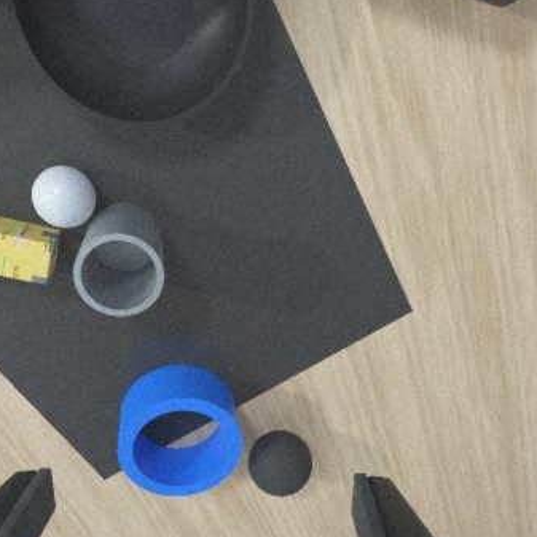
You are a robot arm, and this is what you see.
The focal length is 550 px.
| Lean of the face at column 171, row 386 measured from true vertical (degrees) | 0 |
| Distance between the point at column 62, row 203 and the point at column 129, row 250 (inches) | 2.6 |
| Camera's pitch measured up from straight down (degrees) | 24 |
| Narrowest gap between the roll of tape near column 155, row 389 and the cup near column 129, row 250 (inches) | 3.4 |
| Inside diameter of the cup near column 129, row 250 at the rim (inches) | 1.8 |
